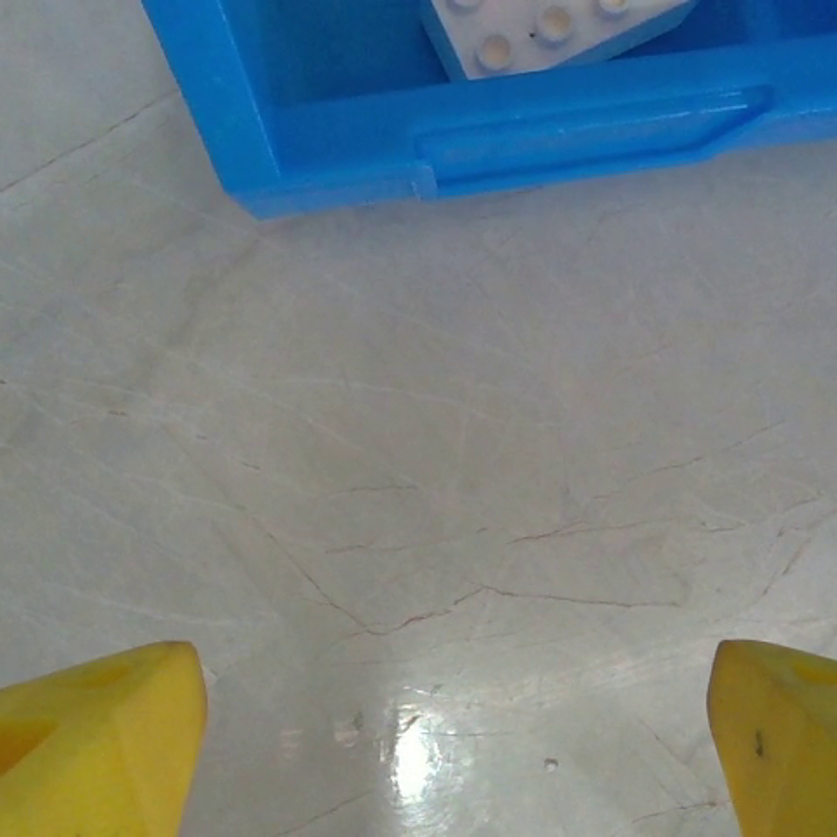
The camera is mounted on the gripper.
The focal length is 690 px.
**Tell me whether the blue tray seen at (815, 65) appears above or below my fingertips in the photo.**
Above

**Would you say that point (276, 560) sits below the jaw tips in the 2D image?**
No

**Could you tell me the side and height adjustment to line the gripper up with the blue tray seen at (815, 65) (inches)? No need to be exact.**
3 inches right and 3 inches up

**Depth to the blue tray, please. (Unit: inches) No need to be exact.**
Approx. 5 inches

